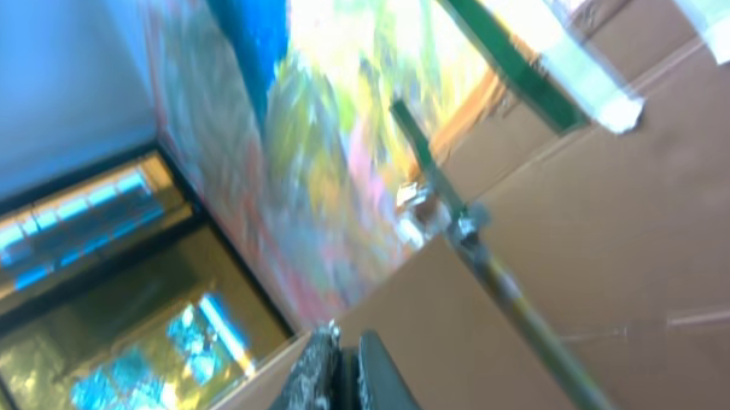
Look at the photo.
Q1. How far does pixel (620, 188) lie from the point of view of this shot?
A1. Approximately 50.6 cm.

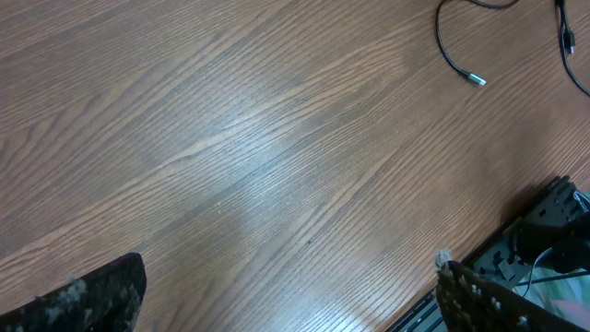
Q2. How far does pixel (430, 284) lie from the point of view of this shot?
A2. Approximately 45.1 cm.

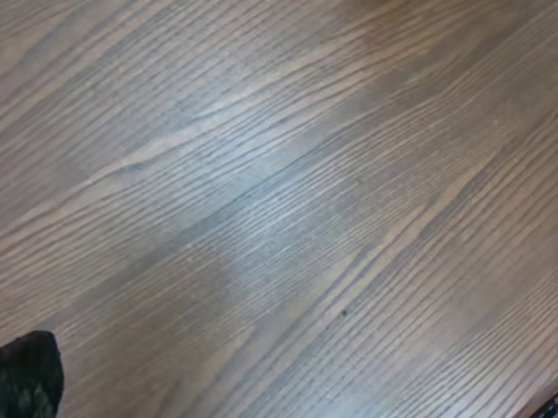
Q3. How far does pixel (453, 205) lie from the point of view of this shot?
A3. Approximately 43.8 cm.

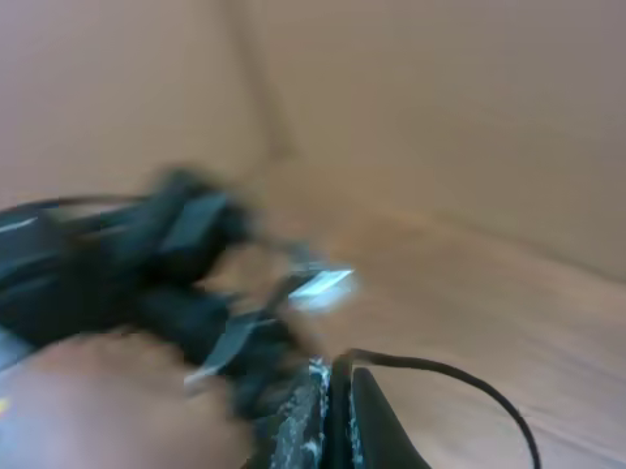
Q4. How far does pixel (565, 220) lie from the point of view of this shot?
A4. Approximately 60.9 cm.

